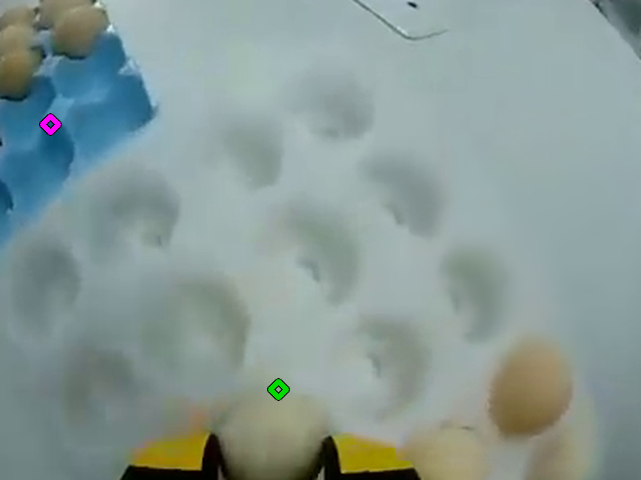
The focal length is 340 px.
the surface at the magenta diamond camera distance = 13.2 cm
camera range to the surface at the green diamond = 11.7 cm
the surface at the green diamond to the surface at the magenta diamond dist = 17.8 cm
